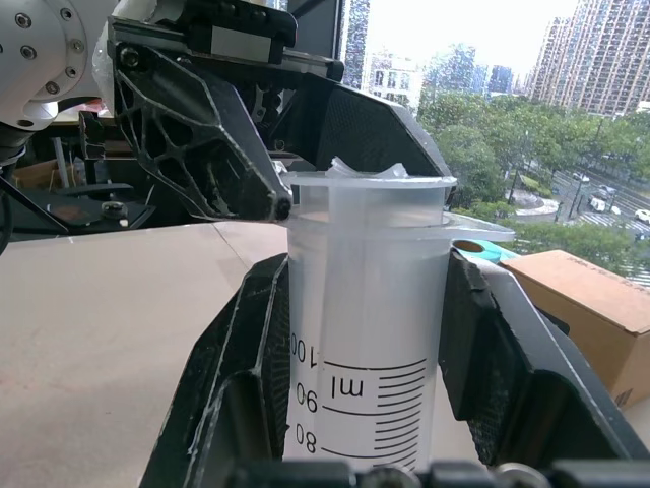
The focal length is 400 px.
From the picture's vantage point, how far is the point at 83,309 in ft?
1.316

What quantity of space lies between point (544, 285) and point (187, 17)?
31.7cm

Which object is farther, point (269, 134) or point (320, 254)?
point (269, 134)

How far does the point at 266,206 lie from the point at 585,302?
306 mm

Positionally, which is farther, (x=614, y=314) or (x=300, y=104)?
(x=614, y=314)

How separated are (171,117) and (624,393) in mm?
363

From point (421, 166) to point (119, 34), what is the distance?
0.273 feet

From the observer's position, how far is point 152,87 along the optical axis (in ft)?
0.308

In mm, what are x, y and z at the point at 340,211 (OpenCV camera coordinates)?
(4, -6, 76)

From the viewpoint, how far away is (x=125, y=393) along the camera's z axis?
301 millimetres

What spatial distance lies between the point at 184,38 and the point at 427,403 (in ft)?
0.377

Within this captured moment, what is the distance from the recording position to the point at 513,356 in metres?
0.061

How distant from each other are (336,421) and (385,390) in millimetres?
13

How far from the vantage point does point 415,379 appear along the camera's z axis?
8.5cm

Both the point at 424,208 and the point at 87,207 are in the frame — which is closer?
the point at 424,208

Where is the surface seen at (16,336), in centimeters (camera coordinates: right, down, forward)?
(-27.4, 8.4, 35.9)

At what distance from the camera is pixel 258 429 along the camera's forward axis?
6.3 centimetres

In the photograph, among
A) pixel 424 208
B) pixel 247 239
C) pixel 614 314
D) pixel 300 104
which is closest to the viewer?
pixel 424 208

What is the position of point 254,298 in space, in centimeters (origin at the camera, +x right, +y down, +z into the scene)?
(-1.2, 1.0, 7.7)

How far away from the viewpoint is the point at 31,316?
1.269 feet

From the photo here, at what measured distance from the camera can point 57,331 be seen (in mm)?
367

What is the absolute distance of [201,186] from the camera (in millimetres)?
88

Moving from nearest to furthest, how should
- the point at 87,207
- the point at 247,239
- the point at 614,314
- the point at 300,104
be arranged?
the point at 300,104 → the point at 614,314 → the point at 247,239 → the point at 87,207
